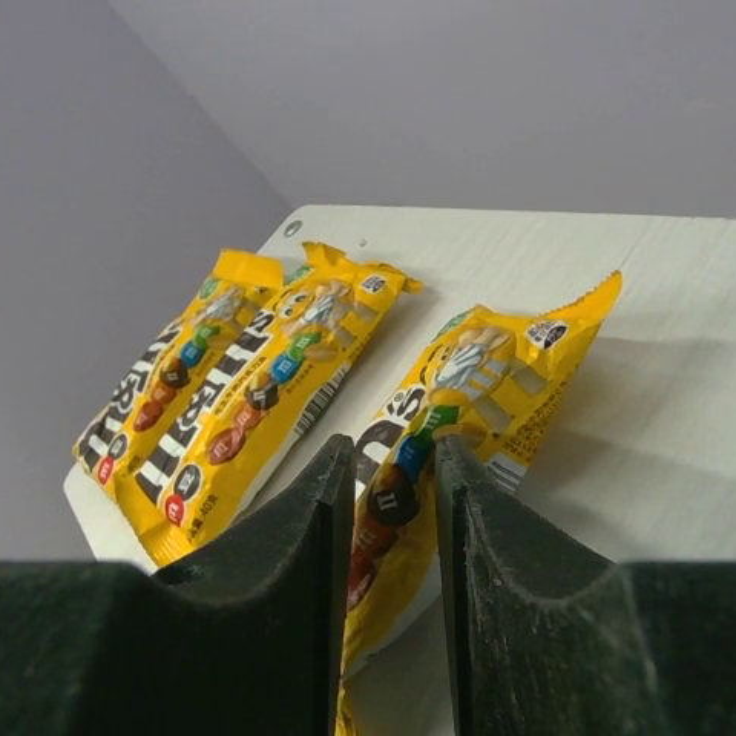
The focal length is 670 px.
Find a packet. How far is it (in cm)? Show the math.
Pixel: (266, 391)
Edge pixels: (140, 539), (366, 264)
Apparent size = sqrt((366 - 140)^2 + (539 - 264)^2) = 356 px
Real size: about 12.1 cm
Distance = focal length * real size / apparent size = 670 * 12.1 / 356 = 22.8 cm
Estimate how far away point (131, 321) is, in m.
0.643
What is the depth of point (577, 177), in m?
0.379
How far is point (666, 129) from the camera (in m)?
0.310
